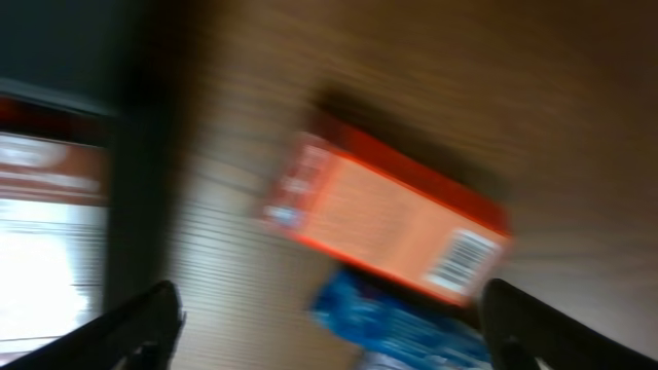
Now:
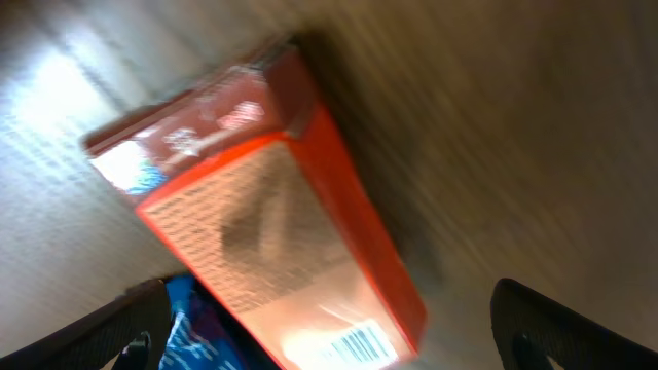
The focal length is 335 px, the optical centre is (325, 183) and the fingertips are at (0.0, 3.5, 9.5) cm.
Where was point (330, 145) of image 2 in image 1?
[365, 144]
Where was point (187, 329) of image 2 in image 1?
[360, 296]
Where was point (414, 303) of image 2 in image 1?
[490, 208]
